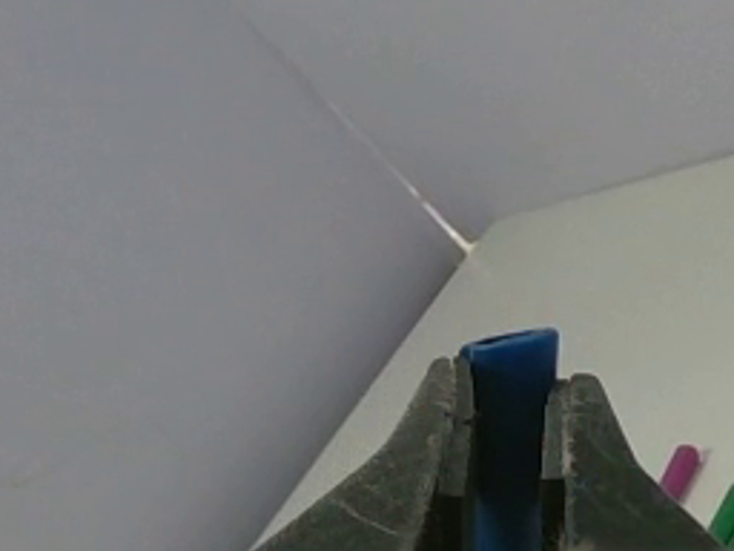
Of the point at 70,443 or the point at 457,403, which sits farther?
the point at 70,443

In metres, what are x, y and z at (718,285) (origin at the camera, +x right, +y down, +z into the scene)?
(0.205, 0.006, 0.639)

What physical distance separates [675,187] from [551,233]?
12.4 centimetres

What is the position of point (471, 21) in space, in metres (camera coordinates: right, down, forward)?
(0.076, -0.182, 0.808)

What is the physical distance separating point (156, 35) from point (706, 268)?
478mm

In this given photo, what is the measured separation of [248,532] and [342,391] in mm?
136

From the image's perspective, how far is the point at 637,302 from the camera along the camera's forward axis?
0.69 m

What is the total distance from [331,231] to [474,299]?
15.6 cm

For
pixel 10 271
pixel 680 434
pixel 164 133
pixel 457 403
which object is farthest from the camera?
pixel 164 133

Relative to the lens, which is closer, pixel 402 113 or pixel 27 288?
pixel 27 288

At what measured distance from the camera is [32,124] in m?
0.86

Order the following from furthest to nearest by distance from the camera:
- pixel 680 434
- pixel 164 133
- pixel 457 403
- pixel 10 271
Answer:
pixel 164 133 → pixel 10 271 → pixel 680 434 → pixel 457 403

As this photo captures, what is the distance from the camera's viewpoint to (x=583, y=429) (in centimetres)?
11.6

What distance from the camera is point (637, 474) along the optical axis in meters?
0.10

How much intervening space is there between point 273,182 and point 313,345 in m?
0.14

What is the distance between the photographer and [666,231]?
2.421 ft

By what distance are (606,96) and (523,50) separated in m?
0.07

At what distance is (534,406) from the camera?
0.14m

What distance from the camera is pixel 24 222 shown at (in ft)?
2.77

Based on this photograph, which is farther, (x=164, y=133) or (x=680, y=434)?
(x=164, y=133)

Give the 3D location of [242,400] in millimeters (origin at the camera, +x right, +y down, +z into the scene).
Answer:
(-93, 96, 908)

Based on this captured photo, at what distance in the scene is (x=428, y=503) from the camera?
0.10 meters

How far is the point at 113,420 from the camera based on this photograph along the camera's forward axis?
856 mm
